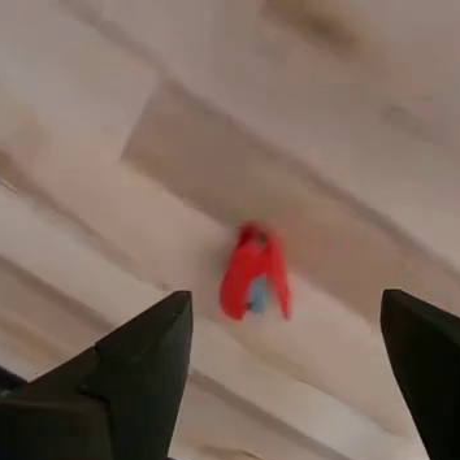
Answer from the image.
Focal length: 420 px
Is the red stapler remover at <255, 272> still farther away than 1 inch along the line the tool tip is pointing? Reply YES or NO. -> YES
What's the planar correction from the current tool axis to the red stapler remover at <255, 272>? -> 1.0 cm left, 2.1 cm down
